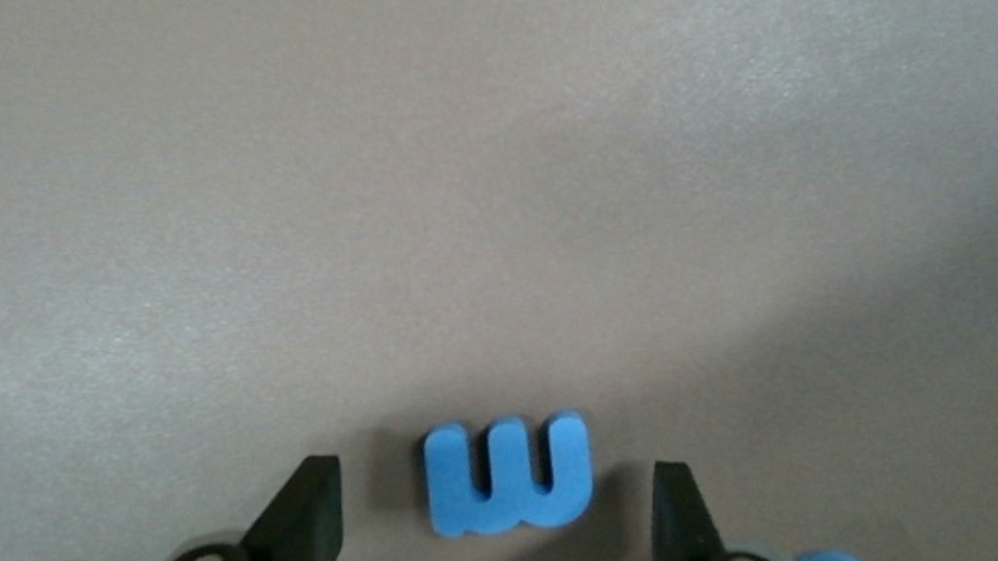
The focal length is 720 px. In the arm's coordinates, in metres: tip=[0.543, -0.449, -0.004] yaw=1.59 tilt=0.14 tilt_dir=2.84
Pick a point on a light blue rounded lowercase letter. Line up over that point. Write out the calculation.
Light blue rounded lowercase letter: pixel (508, 478)
Going straight down, the gripper lands at: (495, 510)
Gap right in the image: about 0.003 m
Gap up in the image: about 0.009 m
Image right, in the arm's axes = (cos(yaw), sin(yaw)) = (cos(1.59), sin(1.59)) = (-0.019, 1.000)
Image up, in the arm's axes = (-sin(yaw), cos(yaw)) = (-1.000, -0.019)
Move = gap right * image right + gap up * image up = 0.003 * (-0.019, 1.000) + 0.009 * (-1.000, -0.019) = (-0.009, 0.003) m
Goal = tip + move = (0.543, -0.449) + (-0.009, 0.003) = (0.534, -0.446) m
Length of the move = sqrt((-0.009)^2 + 0.003^2) = 0.009 m
Lined up already (within 0.02 m)? 0.009 < 0.02, so yes
